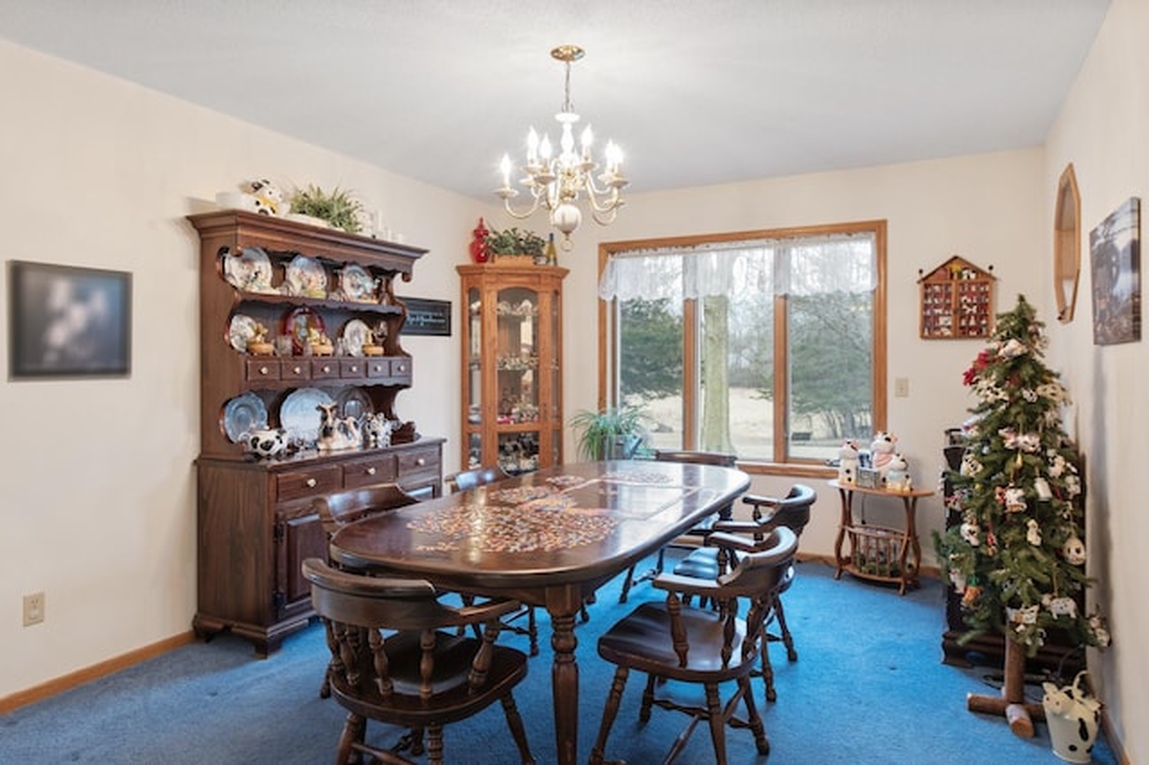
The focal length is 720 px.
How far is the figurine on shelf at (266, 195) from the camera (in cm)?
358.6
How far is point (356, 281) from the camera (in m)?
4.20
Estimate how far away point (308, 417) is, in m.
3.93
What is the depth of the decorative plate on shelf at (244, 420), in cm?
359.5
